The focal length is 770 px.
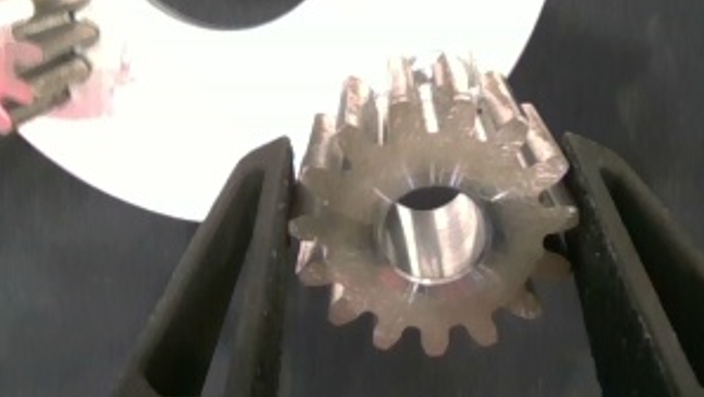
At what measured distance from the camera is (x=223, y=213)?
0.100m

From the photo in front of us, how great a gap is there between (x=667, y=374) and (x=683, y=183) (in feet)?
0.356

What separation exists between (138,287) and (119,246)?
12 millimetres

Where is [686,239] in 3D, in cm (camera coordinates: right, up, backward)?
(4.1, -0.5, -9.5)

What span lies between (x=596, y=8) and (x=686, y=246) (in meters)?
0.084

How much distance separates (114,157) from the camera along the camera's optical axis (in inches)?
6.92

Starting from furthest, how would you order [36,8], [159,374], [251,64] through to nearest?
[251,64], [36,8], [159,374]

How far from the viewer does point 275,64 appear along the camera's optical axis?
165 mm

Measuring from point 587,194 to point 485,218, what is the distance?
0.014 m

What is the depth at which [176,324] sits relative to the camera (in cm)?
8.5

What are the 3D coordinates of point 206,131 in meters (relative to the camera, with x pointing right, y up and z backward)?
(-0.032, 0.015, -0.172)

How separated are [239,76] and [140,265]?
0.189ft

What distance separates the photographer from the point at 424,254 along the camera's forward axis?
0.115 meters

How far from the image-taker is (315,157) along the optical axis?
0.108m

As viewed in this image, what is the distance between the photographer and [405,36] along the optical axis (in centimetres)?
16.1

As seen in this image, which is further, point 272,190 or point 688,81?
point 688,81

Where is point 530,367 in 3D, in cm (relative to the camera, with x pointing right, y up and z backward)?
(4.5, -4.3, -19.4)

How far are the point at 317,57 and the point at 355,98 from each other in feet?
0.162

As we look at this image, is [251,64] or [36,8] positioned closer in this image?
[36,8]

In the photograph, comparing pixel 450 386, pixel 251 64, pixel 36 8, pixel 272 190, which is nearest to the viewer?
pixel 272 190

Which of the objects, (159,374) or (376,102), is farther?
(376,102)

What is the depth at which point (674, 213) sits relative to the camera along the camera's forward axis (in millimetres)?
177

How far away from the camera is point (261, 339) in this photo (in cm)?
8.3
